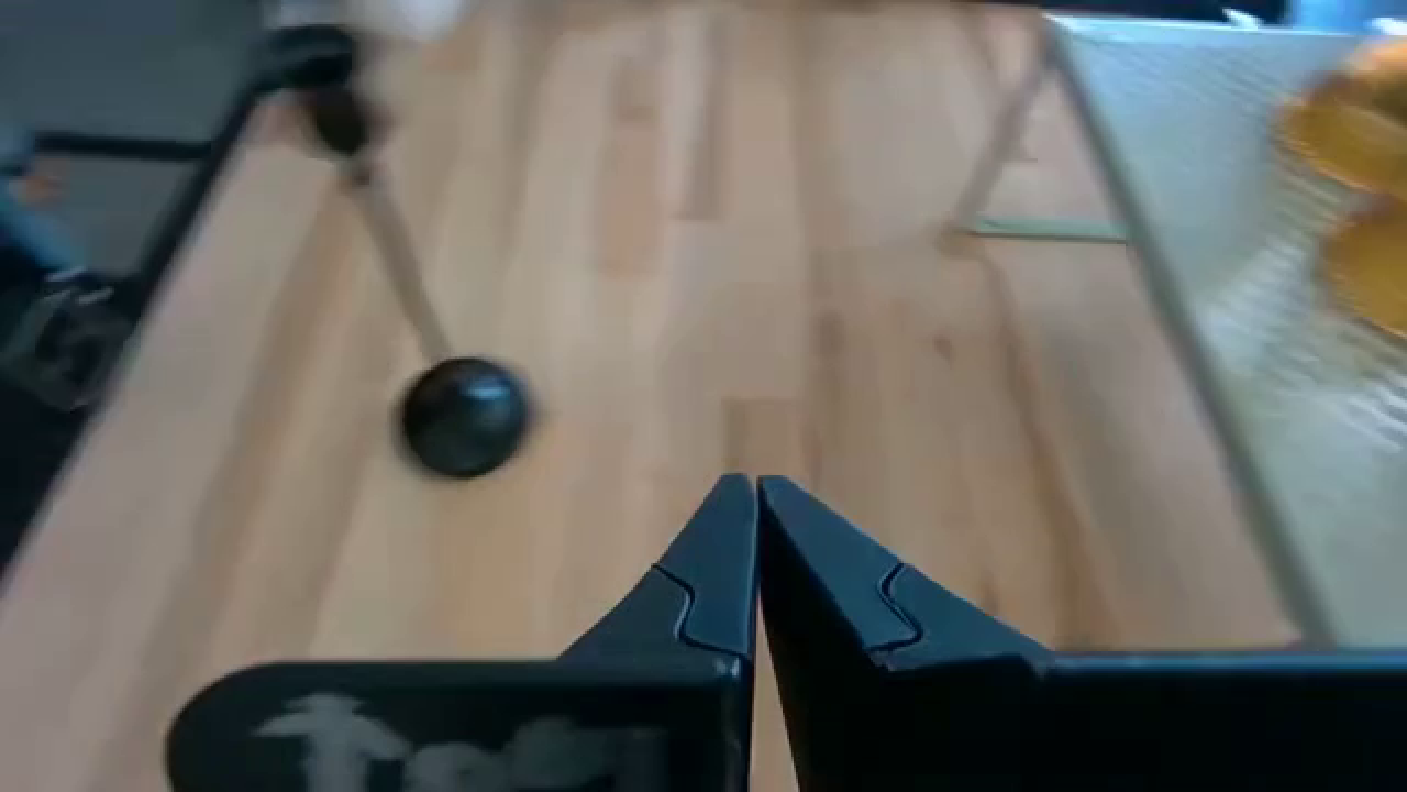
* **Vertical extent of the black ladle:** 0.203 m
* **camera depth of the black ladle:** 0.350 m
